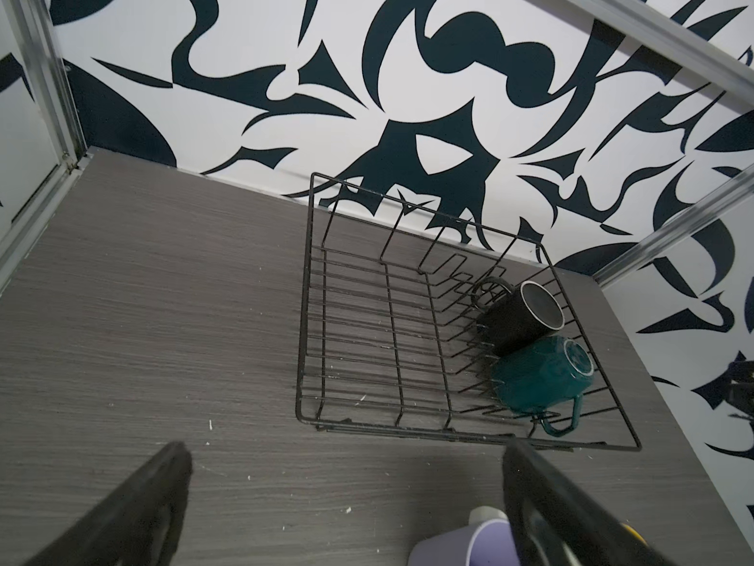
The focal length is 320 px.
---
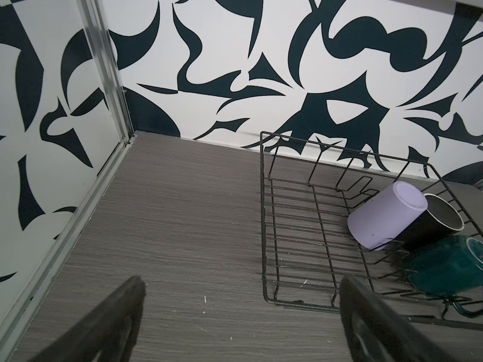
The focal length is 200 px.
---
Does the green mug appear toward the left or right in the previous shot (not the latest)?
Right.
